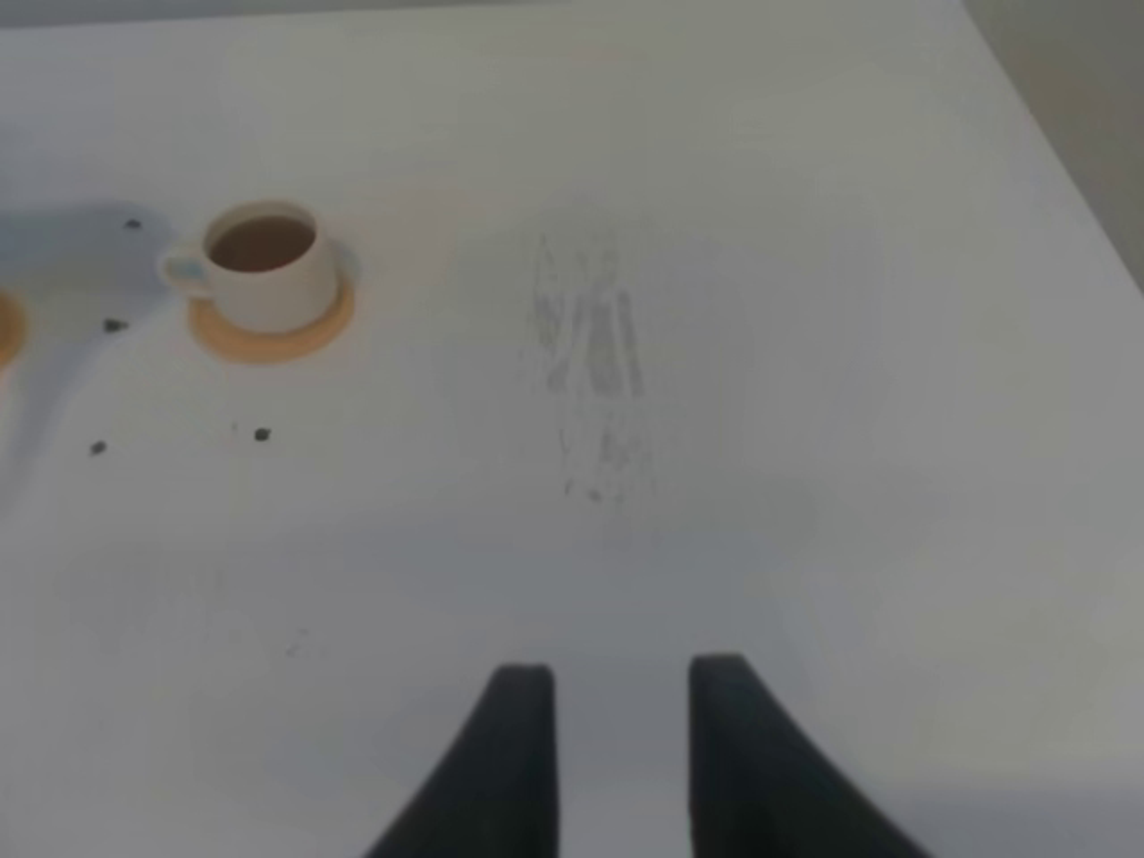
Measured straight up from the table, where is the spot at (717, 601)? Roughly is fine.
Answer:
0.00 m
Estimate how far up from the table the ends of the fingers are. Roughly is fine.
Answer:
0.23 m
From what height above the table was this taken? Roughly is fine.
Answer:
0.34 m
